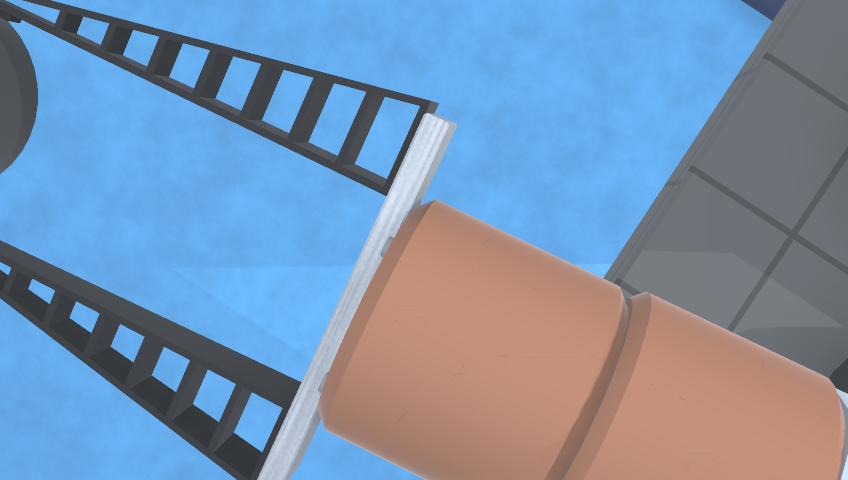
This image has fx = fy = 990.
(1) At what distance from the camera does the point at column 571, row 114 appear?
Solution: 4.4 ft.
(2) 10 ft — is the point at column 211, row 256 closer than that to the camera?
Solution: Yes.
(3) Which object, the point at column 543, row 404 or the point at column 337, row 185, has more distance to the camera?
Solution: The point at column 337, row 185.
(4) What is the depth value of the point at column 591, row 442?
Solution: 0.7 ft.
